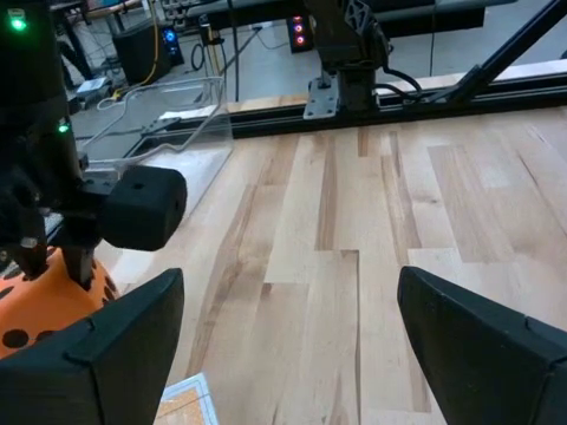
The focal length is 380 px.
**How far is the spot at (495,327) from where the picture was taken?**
2.9 in.

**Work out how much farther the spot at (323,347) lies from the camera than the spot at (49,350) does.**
9.2 in.

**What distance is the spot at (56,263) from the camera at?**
10.8 in.

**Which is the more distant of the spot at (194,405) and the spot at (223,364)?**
The spot at (223,364).

